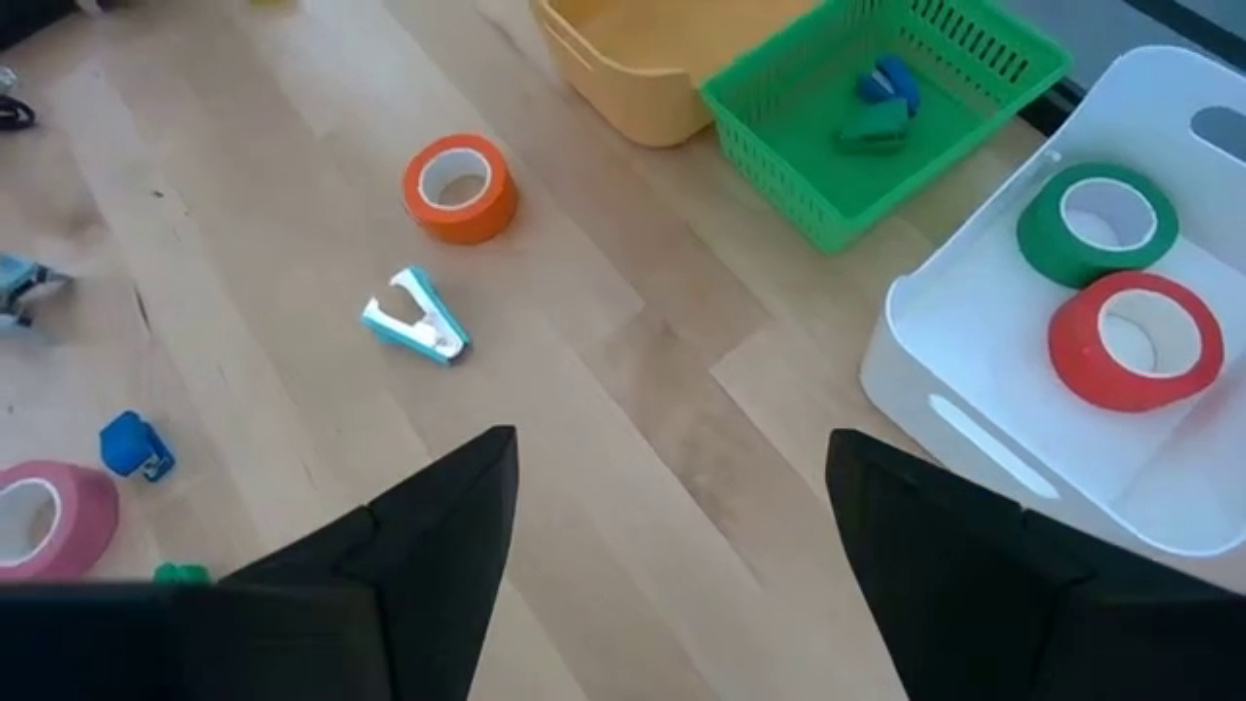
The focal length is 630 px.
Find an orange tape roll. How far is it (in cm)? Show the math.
Location: (460, 158)
Edges: (435, 143), (483, 240)
Span in the image = √((483 − 435)² + (240 − 143)²) = 108 px
Physical span ≈ 6.5 cm
Distance = focal length × physical span / span in the image = 630 × 6.5 / 108 = 37.9 cm
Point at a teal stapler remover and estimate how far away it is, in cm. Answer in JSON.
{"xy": [435, 337], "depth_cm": 34.0}
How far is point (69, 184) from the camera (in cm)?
42.6
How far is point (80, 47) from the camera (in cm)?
47.3
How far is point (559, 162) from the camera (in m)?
0.388
